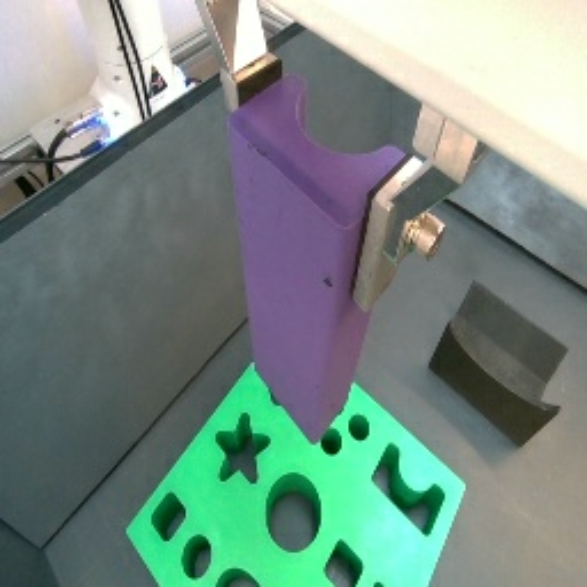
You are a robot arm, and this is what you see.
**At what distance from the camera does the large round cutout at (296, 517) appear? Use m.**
roughly 0.375 metres

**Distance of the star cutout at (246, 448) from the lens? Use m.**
roughly 0.411 metres

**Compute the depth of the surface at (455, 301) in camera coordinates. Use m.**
roughly 0.503 metres

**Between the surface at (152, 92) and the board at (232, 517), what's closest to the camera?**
the board at (232, 517)

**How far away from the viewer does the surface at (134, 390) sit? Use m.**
roughly 0.409 metres

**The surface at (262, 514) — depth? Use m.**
roughly 0.334 metres

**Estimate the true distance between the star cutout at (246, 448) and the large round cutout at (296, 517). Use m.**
roughly 0.080 metres

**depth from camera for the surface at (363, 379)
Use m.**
roughly 0.450 metres

